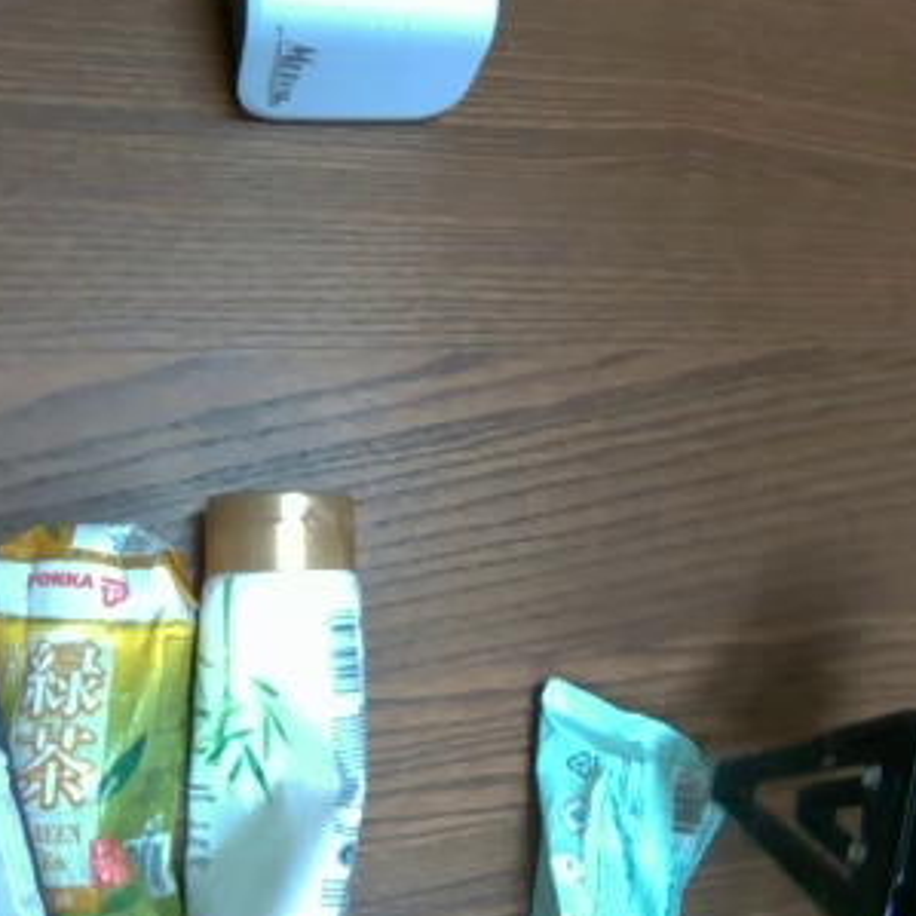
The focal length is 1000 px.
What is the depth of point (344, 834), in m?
0.291
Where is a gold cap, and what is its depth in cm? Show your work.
Location: (274, 531)
Edges: (208, 535), (355, 528)
Apparent span = sqrt((355 - 208)**2 + (535 - 528)**2) = 147 px
Physical span ~ 4.6 cm
Distance from the camera = focal length * physical span / apparent span = 1000 * 4.6 / 147 = 31.3 cm
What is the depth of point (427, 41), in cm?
34.6
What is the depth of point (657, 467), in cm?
41.1
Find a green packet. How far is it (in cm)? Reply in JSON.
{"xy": [623, 773], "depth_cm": 35.5}
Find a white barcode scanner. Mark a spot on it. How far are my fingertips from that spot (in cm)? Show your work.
Where the fingertips would meet: at (462, 839), depth ~ 9.5 cm
White barcode scanner: at (363, 10), depth ~ 32.9 cm
Forward = object depth - fingertip depth = 32.9 - 9.5 = 23.4 cm
Right of the fingertips ~ -3.5 cm
Down from the fingertips ~ -19.2 cm
Straight-line distance = sqrt(forward**2 + right**2 + down**2) = sqrt(23.4**2 + (-3.5)**2 + (-19.2)**2) = 30.5 cm
